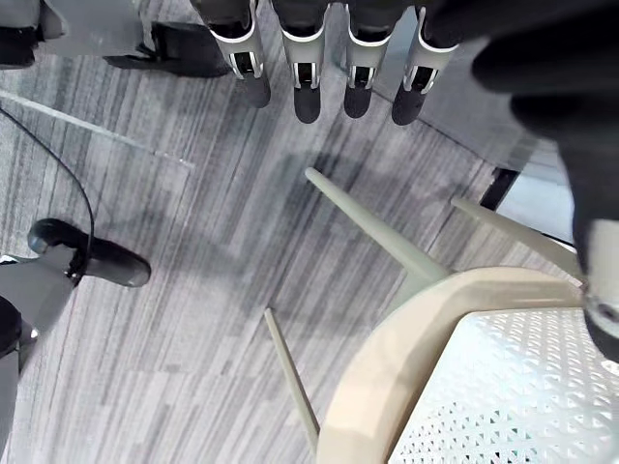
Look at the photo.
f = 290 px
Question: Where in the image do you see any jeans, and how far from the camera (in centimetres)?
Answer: I don't see the jeans anywhere in the frame.

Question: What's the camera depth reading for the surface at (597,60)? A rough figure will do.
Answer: Roughly 6 cm.

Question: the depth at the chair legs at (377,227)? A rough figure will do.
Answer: Roughly 39 cm.

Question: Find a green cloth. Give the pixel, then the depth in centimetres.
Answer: I don't see any green cloth in this image.

